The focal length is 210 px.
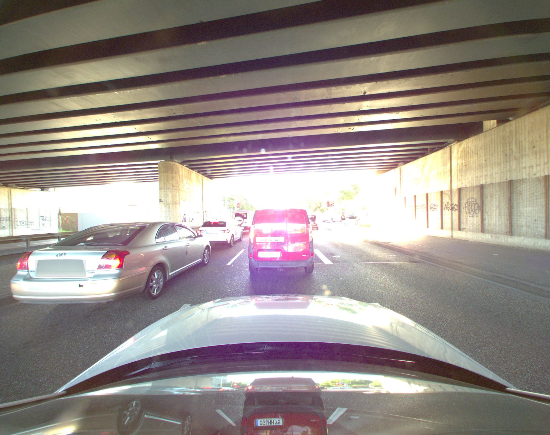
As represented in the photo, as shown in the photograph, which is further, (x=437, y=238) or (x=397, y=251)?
(x=437, y=238)

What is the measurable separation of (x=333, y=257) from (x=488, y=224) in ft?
22.2

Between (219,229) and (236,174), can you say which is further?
(236,174)

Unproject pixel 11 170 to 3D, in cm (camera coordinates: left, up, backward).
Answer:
(1993, 337, -1534)

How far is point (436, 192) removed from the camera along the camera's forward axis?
11214mm

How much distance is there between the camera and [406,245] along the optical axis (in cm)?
878

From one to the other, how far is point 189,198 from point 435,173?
49.7 feet

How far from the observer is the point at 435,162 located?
11.2 m

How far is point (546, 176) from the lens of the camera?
6544 mm

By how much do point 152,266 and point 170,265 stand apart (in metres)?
0.67

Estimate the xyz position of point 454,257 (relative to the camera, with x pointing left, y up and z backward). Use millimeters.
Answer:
(-5379, -1248, -6295)

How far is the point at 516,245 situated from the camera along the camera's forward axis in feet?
24.4

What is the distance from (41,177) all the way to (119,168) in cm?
879

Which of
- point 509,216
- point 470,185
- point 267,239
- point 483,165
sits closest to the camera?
point 267,239

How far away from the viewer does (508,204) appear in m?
7.63

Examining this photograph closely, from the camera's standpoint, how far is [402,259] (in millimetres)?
6921

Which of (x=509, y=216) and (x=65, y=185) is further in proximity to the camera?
(x=65, y=185)

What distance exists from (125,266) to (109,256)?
0.85 ft

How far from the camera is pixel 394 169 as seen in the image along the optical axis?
15.3 metres

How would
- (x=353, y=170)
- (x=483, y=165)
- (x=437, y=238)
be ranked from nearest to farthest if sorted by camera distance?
(x=483, y=165) → (x=437, y=238) → (x=353, y=170)

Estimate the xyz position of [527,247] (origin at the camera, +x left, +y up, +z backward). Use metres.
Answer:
(-8.50, -1.06, -7.05)

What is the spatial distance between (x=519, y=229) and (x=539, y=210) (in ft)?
2.97

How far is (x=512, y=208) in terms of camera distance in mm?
7541
